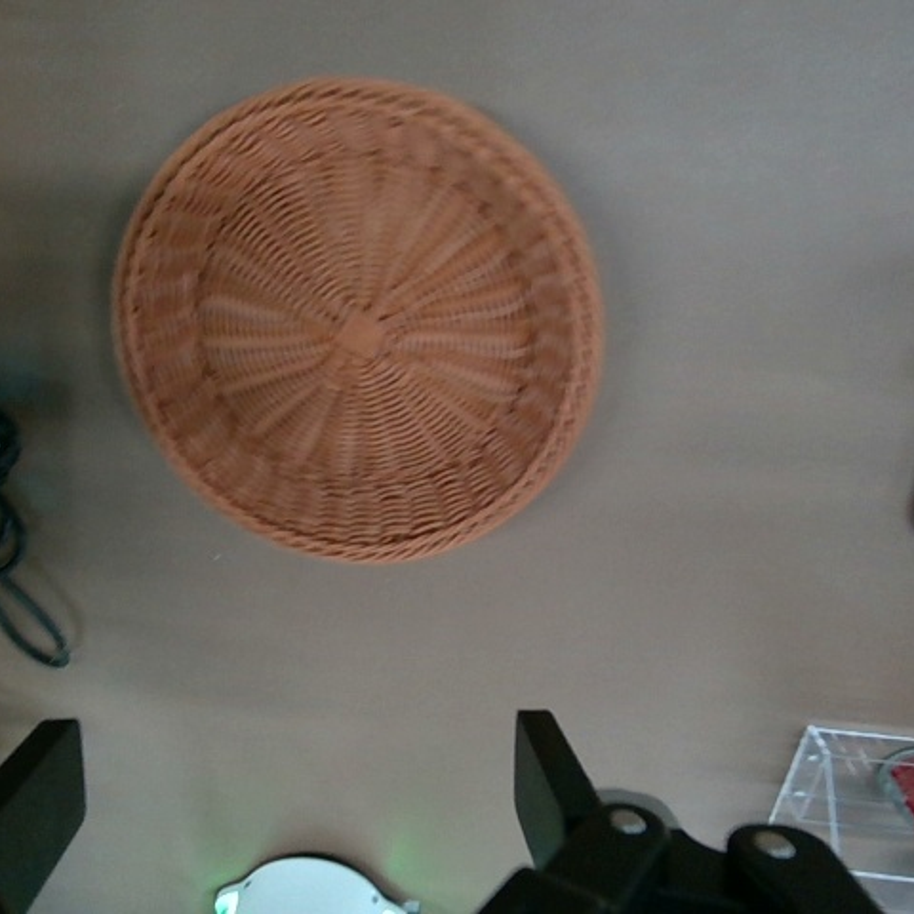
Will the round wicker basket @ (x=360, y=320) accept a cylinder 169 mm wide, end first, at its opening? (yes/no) Yes
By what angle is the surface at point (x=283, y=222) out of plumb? 87 degrees
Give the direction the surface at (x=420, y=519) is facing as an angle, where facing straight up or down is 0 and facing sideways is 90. 53 degrees
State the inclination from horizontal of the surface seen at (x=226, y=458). 51 degrees
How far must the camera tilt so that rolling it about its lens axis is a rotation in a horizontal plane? 23 degrees
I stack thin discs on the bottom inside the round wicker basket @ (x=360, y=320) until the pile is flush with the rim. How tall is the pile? 45 mm
